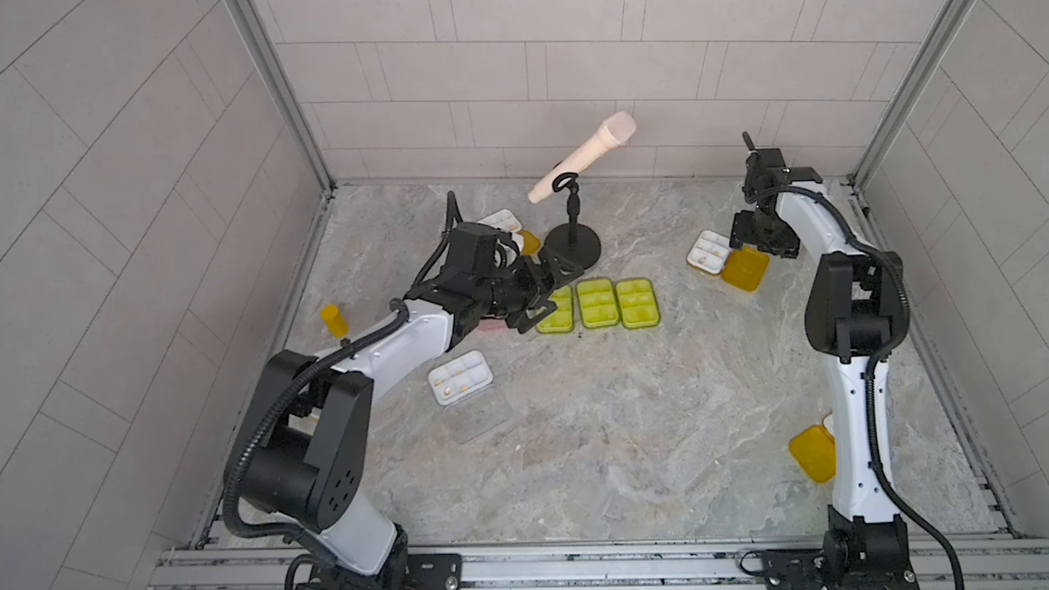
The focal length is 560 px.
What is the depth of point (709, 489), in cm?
82.6
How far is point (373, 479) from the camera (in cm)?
82.8
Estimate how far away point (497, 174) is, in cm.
124.9
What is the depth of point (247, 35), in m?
0.962
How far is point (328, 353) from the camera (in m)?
0.505
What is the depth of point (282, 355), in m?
0.483
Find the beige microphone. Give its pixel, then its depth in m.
(616, 128), 0.865 m
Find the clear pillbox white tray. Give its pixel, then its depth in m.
(450, 380), 0.913 m
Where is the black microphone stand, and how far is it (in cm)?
(582, 244), 111.3 cm
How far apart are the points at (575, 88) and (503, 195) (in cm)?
27.6
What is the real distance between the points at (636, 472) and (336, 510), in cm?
49.1
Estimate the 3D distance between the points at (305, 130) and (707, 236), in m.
0.835
